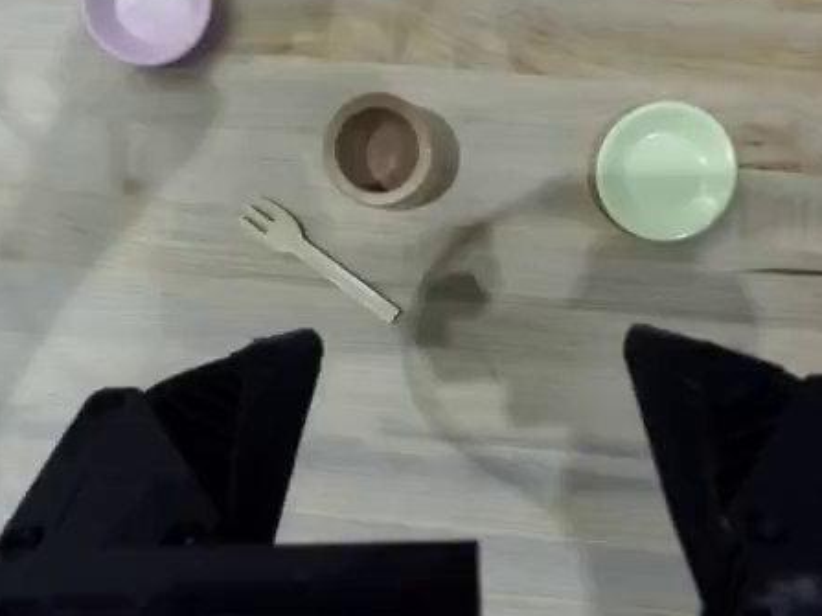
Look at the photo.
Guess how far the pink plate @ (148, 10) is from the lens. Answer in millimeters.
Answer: Its depth is about 400 mm.
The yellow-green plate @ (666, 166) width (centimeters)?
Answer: Best guess: 8.1 cm.
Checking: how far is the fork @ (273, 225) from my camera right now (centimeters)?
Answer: The depth is 41.3 cm.
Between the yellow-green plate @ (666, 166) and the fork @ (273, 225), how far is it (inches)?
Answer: The distance is about 9.4 in.
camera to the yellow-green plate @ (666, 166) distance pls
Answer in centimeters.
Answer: That's 39.3 cm.
